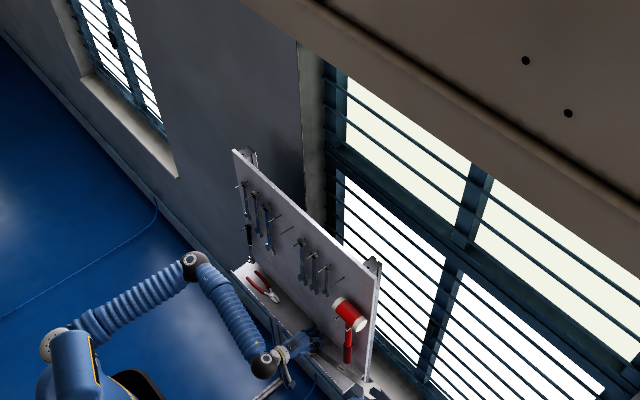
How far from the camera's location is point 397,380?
2.424 m

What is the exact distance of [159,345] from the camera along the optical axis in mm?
3423

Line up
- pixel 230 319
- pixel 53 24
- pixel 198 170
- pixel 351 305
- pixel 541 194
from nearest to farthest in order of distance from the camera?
1. pixel 541 194
2. pixel 351 305
3. pixel 230 319
4. pixel 198 170
5. pixel 53 24

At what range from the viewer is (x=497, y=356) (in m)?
1.742

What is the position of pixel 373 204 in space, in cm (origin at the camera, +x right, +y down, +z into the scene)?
(17.7, 1.5, 195.7)

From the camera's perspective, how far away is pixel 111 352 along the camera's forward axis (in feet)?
11.157

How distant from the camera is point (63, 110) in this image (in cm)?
470.2

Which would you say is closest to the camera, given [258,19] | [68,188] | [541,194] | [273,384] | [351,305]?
[541,194]

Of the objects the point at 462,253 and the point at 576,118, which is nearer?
the point at 576,118

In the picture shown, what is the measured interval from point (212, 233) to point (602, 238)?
2450mm

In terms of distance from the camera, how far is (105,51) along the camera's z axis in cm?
347.5

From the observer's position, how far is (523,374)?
180.2 cm

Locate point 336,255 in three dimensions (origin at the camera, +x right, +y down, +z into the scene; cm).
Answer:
(4.6, 15.6, 166.5)

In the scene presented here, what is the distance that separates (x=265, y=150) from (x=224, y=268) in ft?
4.890

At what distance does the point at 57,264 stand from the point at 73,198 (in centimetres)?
54.6

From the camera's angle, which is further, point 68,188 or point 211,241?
point 68,188

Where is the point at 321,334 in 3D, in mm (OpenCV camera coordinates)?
(5, 486, 2135)

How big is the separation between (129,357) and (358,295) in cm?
215.8

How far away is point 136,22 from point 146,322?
6.127 feet

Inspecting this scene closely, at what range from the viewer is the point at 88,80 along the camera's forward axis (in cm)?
365.7

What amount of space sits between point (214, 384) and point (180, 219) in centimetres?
103.1

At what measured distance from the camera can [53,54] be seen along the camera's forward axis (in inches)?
156.63

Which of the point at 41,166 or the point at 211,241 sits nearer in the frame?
the point at 211,241
